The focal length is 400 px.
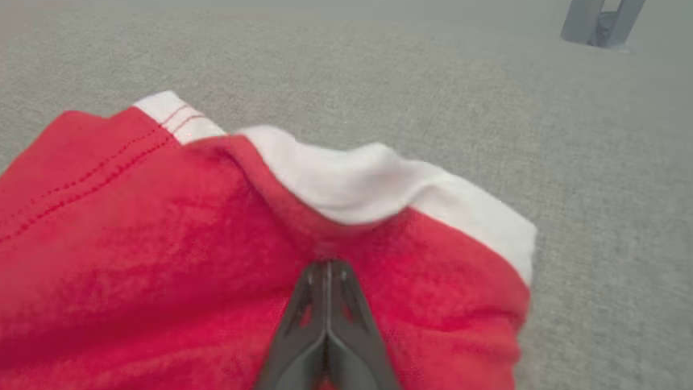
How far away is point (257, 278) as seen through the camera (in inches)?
3.84

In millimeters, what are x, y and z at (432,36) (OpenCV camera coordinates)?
(49, -90, 243)

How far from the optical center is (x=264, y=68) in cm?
21.0

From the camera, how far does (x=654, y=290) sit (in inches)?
4.27

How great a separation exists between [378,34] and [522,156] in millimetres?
132

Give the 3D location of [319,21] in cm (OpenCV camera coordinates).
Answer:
(-1.8, -10.8, 26.1)

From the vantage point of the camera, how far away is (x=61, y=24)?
0.282 metres

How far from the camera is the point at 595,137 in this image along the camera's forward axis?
0.160 meters

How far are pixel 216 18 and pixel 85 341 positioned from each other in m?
0.243

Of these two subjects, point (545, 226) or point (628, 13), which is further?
point (628, 13)

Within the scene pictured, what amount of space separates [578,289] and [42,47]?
0.321 meters

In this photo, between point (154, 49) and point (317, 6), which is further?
point (317, 6)

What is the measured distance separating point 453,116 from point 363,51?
0.078 m

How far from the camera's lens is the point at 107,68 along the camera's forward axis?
0.723 ft

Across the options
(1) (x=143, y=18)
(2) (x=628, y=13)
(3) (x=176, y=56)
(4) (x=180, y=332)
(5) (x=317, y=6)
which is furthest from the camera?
(5) (x=317, y=6)

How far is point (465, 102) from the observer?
180 millimetres

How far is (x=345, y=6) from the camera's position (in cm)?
56.3
